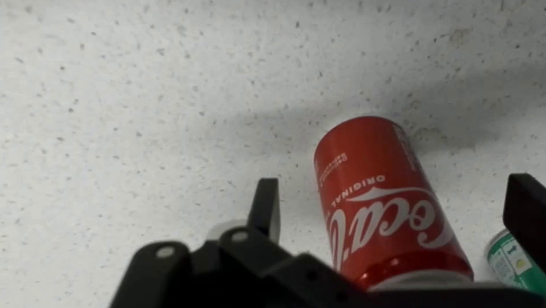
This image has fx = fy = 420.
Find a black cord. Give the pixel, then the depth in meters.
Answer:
This image doesn't seem to have a black cord in it.
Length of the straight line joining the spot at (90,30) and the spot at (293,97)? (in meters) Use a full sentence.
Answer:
The distance of the spot at (90,30) from the spot at (293,97) is about 0.098 m.
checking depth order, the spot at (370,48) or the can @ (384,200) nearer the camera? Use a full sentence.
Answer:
Comparing how far the spot at (370,48) and the can @ (384,200) are from the camera, the nearer is the can @ (384,200).
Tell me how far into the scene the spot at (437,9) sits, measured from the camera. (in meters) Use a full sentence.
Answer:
In camera coordinates, the spot at (437,9) has a depth of 0.192 m.
